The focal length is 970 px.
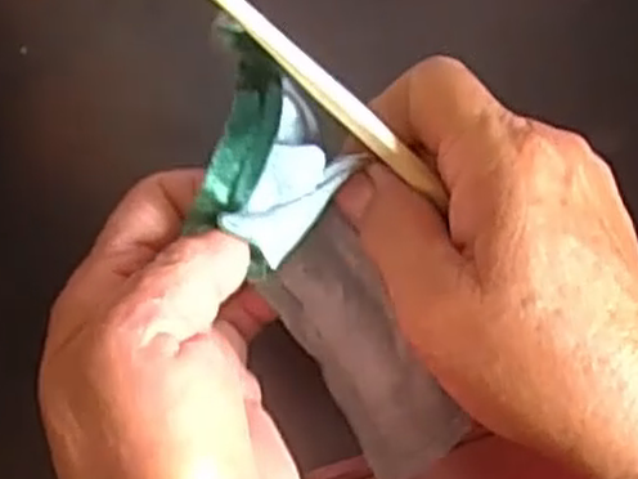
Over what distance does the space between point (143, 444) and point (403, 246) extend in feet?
0.290

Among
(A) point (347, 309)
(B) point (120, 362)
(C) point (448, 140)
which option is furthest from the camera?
(A) point (347, 309)

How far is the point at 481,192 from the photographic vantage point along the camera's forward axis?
0.253 metres

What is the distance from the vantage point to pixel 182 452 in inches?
8.85

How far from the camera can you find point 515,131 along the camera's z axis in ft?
0.841

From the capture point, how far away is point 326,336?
307 millimetres

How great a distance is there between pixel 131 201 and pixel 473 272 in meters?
0.096

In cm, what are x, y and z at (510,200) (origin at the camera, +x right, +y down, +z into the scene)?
(4.9, -1.0, 24.7)

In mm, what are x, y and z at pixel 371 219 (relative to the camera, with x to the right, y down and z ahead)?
(15, -6, 283)

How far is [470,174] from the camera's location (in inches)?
10.11

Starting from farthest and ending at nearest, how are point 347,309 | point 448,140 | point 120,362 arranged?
point 347,309 → point 448,140 → point 120,362

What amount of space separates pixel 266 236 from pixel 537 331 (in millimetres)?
77

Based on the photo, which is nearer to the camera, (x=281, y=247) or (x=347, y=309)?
(x=281, y=247)

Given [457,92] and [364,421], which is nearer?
[457,92]

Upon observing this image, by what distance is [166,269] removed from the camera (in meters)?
0.247

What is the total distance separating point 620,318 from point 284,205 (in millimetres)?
94

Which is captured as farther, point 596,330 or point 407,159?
point 407,159

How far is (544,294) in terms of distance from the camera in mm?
243

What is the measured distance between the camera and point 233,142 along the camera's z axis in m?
0.252

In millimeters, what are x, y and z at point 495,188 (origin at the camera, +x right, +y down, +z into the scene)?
(46, -13, 250)

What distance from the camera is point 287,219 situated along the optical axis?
26.8 cm

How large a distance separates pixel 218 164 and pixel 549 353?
98 millimetres
